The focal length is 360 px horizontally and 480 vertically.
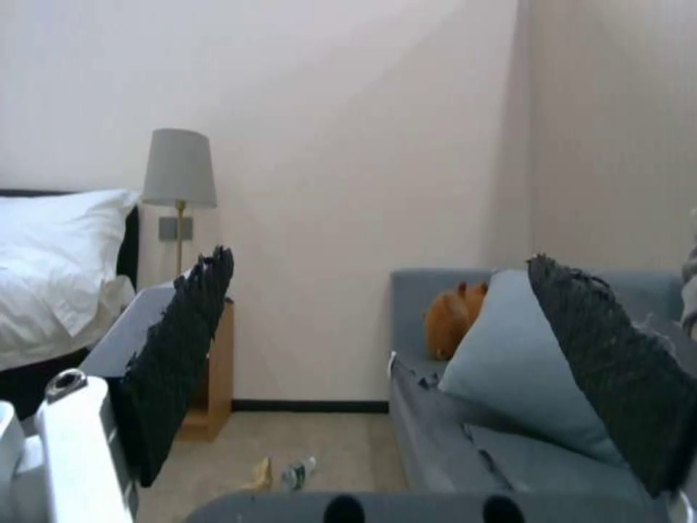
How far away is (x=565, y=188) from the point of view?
5.447 feet

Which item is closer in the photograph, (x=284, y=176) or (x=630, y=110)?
(x=630, y=110)

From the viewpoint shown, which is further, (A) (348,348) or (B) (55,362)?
(A) (348,348)

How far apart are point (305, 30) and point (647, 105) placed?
1539 mm

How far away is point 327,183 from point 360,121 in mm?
310

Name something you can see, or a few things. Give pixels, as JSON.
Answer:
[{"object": "small clear bottle", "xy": [298, 474]}]

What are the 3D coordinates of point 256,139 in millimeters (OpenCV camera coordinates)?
(-498, -493, 1906)

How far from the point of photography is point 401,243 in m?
1.920

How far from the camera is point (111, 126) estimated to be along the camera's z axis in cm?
188.1

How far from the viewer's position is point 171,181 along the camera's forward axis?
1555mm

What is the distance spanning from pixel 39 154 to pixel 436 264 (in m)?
2.146

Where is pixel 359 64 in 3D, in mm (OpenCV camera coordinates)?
(52, -805, 1925)

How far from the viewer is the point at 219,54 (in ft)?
6.231

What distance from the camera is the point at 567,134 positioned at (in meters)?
1.642

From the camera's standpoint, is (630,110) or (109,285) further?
(109,285)

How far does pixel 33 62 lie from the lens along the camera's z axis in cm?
186.5

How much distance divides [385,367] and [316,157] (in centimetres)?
92.5

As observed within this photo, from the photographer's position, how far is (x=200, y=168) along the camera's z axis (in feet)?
5.348
